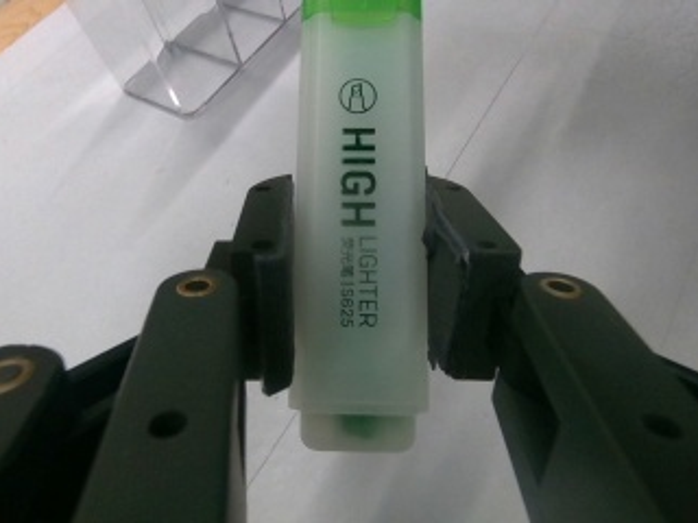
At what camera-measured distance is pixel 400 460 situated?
0.15 metres

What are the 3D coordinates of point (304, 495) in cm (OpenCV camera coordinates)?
(-1.4, 7.4, 14.8)

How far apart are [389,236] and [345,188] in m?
0.01

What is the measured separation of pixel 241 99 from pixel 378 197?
190 millimetres

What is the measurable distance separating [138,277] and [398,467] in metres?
0.13

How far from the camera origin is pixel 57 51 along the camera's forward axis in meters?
0.28

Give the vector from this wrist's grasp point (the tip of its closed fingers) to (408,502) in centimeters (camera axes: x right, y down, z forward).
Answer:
(2.0, 7.7, 3.6)

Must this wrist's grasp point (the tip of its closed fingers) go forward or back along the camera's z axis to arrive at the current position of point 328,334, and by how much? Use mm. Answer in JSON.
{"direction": "back", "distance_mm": 33}

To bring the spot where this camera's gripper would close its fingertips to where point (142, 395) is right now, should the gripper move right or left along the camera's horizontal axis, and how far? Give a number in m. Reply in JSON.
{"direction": "left", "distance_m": 0.020}

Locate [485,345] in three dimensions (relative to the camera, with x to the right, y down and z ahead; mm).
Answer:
(21, 13, 75)

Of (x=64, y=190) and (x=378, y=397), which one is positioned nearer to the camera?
(x=378, y=397)

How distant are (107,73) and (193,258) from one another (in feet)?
0.49

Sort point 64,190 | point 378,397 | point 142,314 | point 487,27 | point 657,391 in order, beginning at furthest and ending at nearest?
1. point 487,27
2. point 64,190
3. point 142,314
4. point 378,397
5. point 657,391

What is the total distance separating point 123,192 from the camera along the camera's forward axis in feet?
0.72

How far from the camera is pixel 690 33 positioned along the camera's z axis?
22.7 centimetres

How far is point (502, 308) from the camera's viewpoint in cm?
7.1

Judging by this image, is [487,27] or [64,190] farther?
[487,27]

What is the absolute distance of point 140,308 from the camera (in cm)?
18.7

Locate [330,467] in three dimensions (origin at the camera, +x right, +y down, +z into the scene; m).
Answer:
(-0.006, 0.066, 0.151)

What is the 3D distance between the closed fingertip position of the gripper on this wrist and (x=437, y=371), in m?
0.08

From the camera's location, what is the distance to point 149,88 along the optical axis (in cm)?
24.9

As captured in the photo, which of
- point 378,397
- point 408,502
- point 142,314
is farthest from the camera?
point 142,314

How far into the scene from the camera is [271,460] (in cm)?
15.4

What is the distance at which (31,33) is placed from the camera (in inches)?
11.76

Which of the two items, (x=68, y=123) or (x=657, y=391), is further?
(x=68, y=123)

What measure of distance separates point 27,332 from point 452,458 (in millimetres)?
173

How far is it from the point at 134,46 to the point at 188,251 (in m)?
0.11
